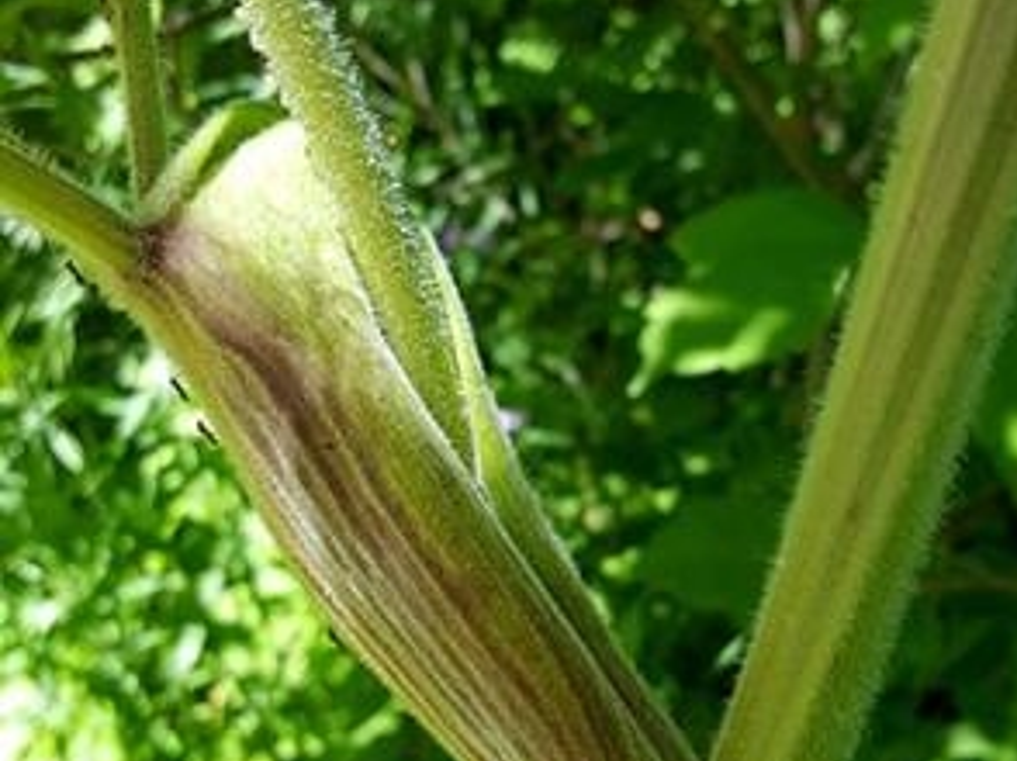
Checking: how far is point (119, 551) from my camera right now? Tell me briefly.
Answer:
1044 mm from the camera.
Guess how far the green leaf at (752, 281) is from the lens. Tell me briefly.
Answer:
Depth: 757 mm.
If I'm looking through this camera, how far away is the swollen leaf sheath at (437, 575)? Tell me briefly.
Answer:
Roughly 368 mm.
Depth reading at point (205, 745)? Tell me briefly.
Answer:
Depth: 1030 mm.
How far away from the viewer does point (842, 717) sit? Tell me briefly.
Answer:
About 384 mm.
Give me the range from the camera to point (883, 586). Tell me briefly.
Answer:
376 mm.
